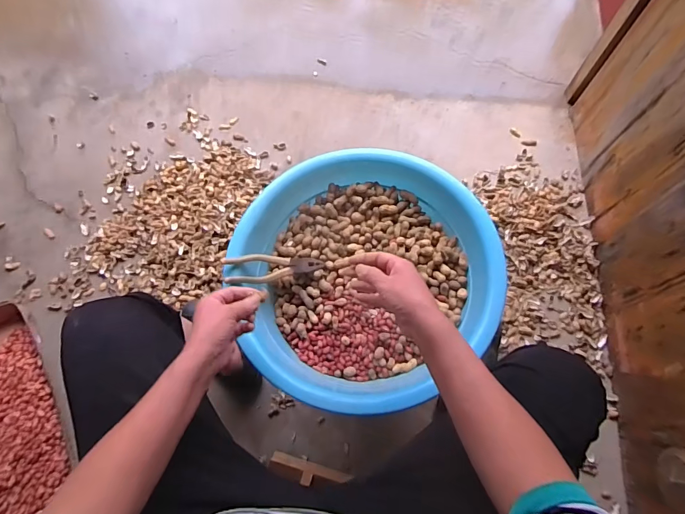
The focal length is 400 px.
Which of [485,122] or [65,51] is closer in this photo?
[485,122]

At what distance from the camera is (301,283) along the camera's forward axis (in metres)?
0.757

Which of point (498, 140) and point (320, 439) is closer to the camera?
point (320, 439)

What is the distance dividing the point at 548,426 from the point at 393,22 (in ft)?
4.334

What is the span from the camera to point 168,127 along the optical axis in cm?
117.0

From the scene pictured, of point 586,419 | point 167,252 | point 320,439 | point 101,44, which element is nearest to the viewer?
point 586,419

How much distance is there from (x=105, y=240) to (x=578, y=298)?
1205 mm

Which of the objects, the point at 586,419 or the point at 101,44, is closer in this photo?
the point at 586,419

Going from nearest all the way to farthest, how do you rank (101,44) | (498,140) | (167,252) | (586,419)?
(586,419) < (167,252) < (498,140) < (101,44)

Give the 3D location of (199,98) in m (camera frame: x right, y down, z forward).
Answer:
(-0.437, -0.485, 1.217)

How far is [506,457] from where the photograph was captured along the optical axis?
0.366m

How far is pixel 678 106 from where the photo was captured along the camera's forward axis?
0.773 meters

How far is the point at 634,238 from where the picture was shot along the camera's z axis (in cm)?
86.0

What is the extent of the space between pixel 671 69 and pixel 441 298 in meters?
0.668

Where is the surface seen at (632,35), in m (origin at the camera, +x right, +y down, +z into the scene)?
(0.676, -0.516, 0.926)

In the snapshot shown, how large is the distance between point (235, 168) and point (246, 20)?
23.46 inches

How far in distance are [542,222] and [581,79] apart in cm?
46.0

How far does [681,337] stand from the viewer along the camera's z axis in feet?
2.341

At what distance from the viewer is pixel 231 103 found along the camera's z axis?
1216 millimetres

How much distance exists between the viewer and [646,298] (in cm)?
81.1

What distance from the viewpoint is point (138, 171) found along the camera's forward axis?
3.670ft

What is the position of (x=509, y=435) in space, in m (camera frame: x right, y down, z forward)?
(0.155, 0.166, 0.368)

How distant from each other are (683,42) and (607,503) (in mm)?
919
